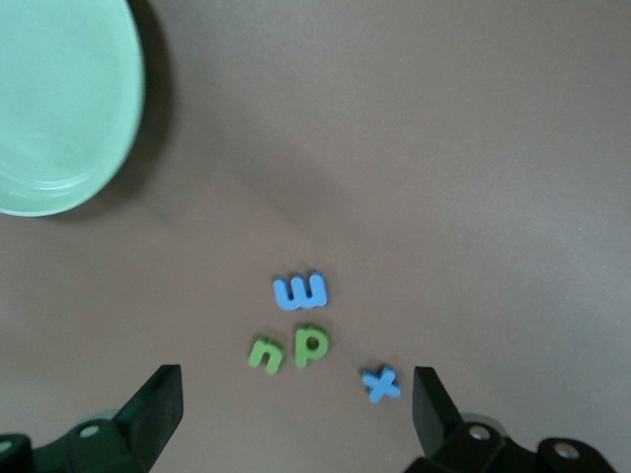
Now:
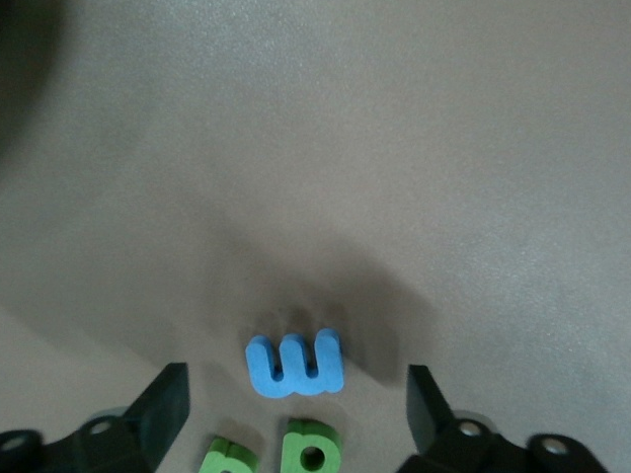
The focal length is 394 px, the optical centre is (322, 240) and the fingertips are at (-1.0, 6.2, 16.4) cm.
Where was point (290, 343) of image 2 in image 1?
[296, 280]
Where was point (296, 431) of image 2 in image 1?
[302, 329]
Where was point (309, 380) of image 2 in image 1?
[308, 300]
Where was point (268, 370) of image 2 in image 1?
[285, 295]
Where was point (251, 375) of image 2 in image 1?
[276, 298]
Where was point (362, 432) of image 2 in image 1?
[340, 329]
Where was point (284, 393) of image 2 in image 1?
[294, 307]
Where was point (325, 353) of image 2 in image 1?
[316, 285]
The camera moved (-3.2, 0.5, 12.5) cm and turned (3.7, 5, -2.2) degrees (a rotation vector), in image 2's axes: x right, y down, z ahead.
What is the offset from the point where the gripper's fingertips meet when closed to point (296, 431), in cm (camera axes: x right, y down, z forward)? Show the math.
In image 1: (302, 329)
Lens distortion: small
With the camera's turn undone = (302, 329) rotated by (-3.7, -5, 2.2) degrees = (263, 356)
Disparity in y = 356 - 431 = -75 px
Pixels from centre = 356 - 240 = 116 px
Depth = (focal length · move down - pixels from centre · move ahead) / disparity = (394 · 0.5 - 116 · 12.5) / (-75) = (197 - 1450) / (-75) = -1253 / (-75) = 16.7 cm
Right of the camera = (x - centre x) · depth / focal length = (296 - 322) · 16.7 / 394 = -1.1 cm
Down from the camera = (y - centre y) · depth / focal length = (431 - 240) · 16.7 / 394 = 8.1 cm
From the fingertips = (right, down, depth) - fingertips = (-1.1, 8.1, 16.7) - (-1.0, 6.2, 16.4) = (-0.1, 1.9, 0.3) cm
Would closing now pinch that exact spot? no
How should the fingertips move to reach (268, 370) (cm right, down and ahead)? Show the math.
In image 1: (285, 295)
Lens distortion: small
With the camera's turn undone = (285, 295) rotated by (-3.7, -5, 2.2) degrees = (247, 320)
Disparity in y = 320 - 370 = -50 px
Pixels from centre = 320 - 240 = 80 px
Depth = (focal length · move down - pixels from centre · move ahead) / disparity = (394 · 0.5 - 80 · 12.5) / (-50) = (197 - 1000) / (-50) = -803 / (-50) = 16.1 cm
Right of the camera = (x - centre x) · depth / focal length = (268 - 322) · 16.1 / 394 = -2.2 cm
Down from the camera = (y - centre y) · depth / focal length = (370 - 240) · 16.1 / 394 = 5.3 cm
From the fingertips = (right, down, depth) - fingertips = (-2.2, 5.3, 16.1) - (-1.0, 6.2, 16.4) = (-1.2, -0.9, -0.3) cm
Would closing now pinch that exact spot? yes
